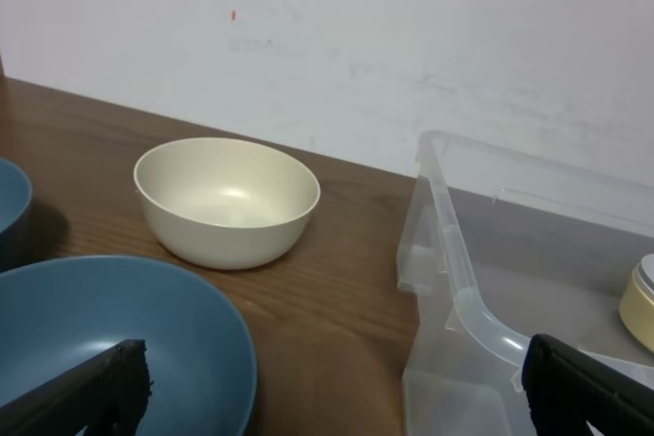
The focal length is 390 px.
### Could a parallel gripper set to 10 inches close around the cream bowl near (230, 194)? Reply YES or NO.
YES.

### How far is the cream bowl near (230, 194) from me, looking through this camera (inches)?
Approx. 17.3 inches.

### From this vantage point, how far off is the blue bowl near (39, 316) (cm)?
Approx. 24.2 centimetres.

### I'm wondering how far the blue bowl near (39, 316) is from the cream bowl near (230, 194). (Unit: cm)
Approx. 22.6 centimetres.

